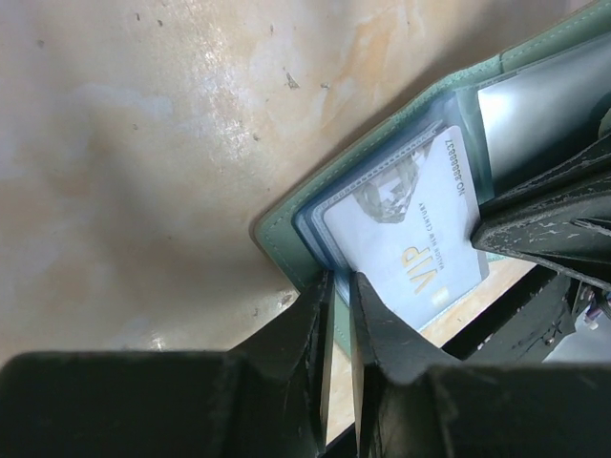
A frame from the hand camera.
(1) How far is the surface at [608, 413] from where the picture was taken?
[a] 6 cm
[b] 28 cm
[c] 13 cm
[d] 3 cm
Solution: d
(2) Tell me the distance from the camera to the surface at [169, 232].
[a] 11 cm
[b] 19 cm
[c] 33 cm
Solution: a
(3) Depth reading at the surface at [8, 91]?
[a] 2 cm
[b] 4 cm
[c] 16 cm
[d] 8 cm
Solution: d
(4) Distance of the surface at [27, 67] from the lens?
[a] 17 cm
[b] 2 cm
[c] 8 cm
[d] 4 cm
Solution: c
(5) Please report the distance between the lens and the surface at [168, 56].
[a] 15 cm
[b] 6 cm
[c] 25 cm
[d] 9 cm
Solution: d
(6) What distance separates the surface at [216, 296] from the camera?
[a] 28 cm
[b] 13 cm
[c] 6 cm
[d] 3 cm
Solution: b
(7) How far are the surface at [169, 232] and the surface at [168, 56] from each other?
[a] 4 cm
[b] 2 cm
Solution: a
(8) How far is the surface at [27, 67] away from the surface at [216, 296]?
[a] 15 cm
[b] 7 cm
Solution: b
